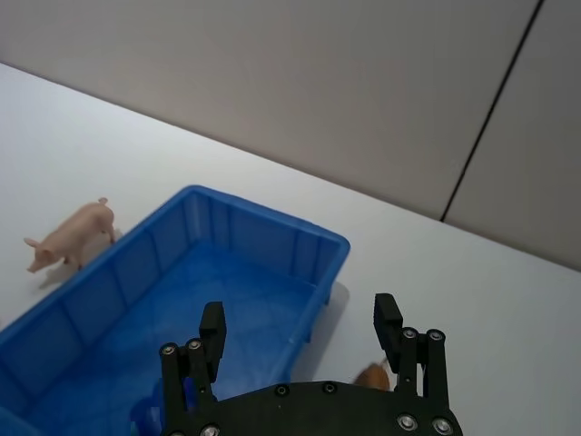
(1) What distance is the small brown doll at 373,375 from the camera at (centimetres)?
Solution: 25.1 cm
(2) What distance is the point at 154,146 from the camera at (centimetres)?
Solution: 55.0 cm
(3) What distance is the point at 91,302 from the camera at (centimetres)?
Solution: 27.6 cm
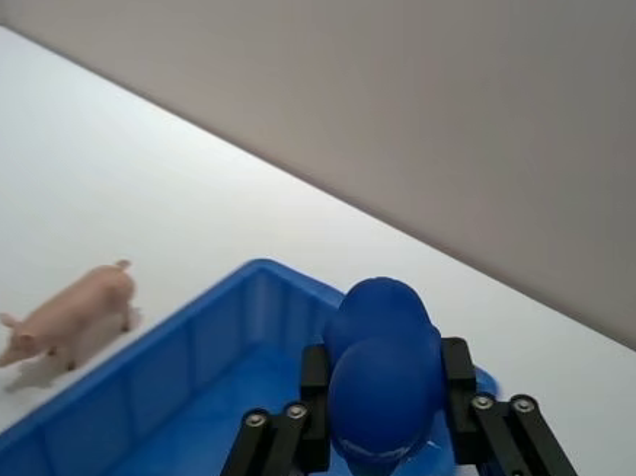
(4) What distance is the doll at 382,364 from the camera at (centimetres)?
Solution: 15.0 cm
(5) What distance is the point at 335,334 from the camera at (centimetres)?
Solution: 16.5 cm
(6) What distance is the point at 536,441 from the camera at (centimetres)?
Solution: 13.4 cm
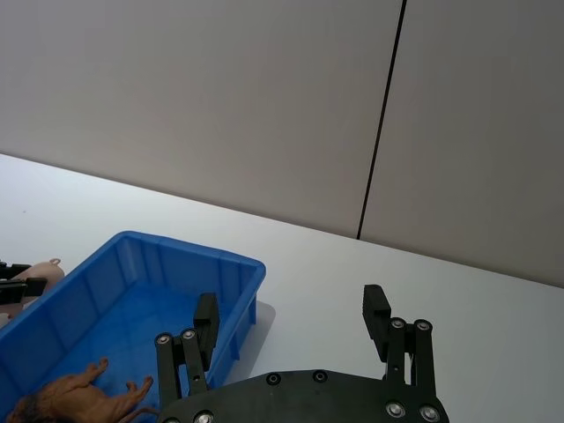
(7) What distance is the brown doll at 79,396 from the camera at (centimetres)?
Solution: 27.1 cm
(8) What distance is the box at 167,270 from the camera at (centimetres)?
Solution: 39.7 cm
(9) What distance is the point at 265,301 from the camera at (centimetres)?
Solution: 41.0 cm
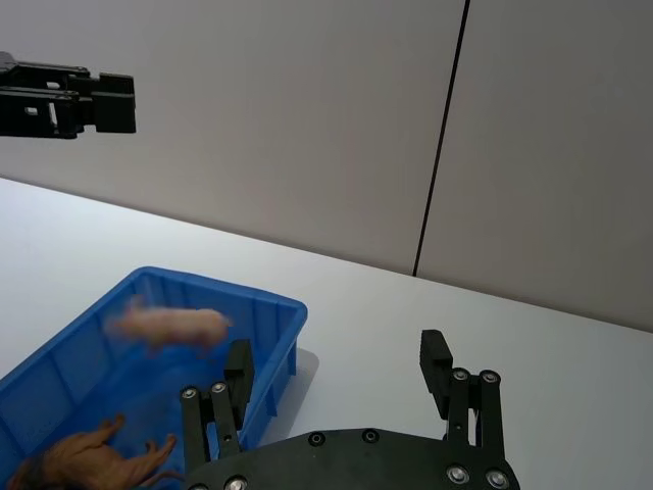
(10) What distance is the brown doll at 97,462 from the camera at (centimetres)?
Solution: 27.0 cm
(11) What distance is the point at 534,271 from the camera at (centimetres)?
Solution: 46.9 cm
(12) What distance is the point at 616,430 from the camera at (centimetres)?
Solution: 34.6 cm
